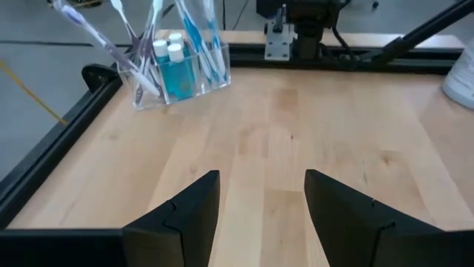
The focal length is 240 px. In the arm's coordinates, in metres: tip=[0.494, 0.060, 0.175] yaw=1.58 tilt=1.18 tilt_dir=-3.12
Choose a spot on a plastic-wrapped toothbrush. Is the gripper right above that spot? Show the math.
Plastic-wrapped toothbrush: pixel (69, 15)
Spot straight below the gripper: below the image
Error right in the image ≈ -0.246 m
Error up in the image ≈ 0.292 m
Image right, in the arm's axes = (cos(yaw), sin(yaw)) = (cos(1.58), sin(1.58)) = (-0.009, 1.000)
Image up, in the arm's axes = (-sin(yaw), cos(yaw)) = (-1.000, -0.009)
Move = error right * image right + error up * image up = -0.246 * (-0.009, 1.000) + 0.292 * (-1.000, -0.009) = (-0.290, -0.249) m
New position = tip + move = (0.494, 0.060) + (-0.290, -0.249) = (0.204, -0.189) m
Distance to move = sqrt((-0.290)^2 + (-0.249)^2) = 0.382 m
Lined up (within 0.02 m)? 0.382 >= 0.02, so no
